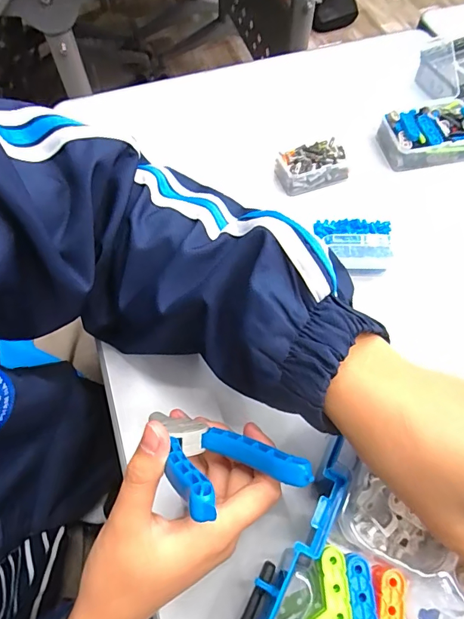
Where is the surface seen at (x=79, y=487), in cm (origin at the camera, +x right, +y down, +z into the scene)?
(-14.7, 17.2, 40.4)

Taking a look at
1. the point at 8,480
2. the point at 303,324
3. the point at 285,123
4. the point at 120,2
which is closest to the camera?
the point at 303,324

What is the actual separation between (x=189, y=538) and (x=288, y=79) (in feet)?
1.812

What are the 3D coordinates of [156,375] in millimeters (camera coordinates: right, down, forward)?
(-62, 54, 343)

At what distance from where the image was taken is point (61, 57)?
0.814 m

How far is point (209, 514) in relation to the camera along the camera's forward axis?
0.181 meters

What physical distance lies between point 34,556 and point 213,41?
156.4 centimetres

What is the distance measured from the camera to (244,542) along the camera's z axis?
28.4 centimetres

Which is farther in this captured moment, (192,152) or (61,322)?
(192,152)

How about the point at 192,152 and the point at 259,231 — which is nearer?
the point at 259,231

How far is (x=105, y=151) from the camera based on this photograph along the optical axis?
0.257 metres

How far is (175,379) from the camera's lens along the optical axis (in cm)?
34.0

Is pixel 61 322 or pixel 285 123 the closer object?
pixel 61 322

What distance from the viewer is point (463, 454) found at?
0.168 m

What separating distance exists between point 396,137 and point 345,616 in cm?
41.3

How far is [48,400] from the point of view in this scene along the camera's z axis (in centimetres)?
29.3

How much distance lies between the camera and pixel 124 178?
274 mm

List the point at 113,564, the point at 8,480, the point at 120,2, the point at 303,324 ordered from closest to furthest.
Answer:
the point at 303,324
the point at 113,564
the point at 8,480
the point at 120,2

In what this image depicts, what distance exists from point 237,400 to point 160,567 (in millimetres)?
131

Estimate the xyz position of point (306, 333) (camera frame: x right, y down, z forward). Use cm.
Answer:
(3.6, 1.2, 20.1)

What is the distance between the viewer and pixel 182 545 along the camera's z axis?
0.223 metres

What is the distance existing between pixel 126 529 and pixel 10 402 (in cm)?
9.9

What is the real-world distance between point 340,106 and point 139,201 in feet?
1.465
